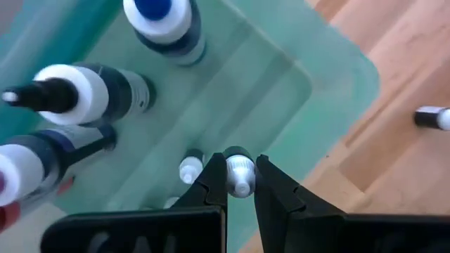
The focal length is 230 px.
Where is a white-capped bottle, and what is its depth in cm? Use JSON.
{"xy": [39, 154], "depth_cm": 11.9}
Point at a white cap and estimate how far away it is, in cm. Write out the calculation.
Position in the image: (21, 164)
Opposite edges: (22, 146), (22, 197)
Size in pixels = 197 − 146 = 51 px
Real size ≈ 2.5 cm
Depth = focal length × real size / size in pixels = 230 × 2.5 / 51 = 11.3 cm
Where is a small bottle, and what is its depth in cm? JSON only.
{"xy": [85, 94], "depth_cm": 10.1}
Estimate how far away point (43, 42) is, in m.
0.17
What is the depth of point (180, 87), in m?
0.20
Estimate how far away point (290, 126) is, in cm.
20.3
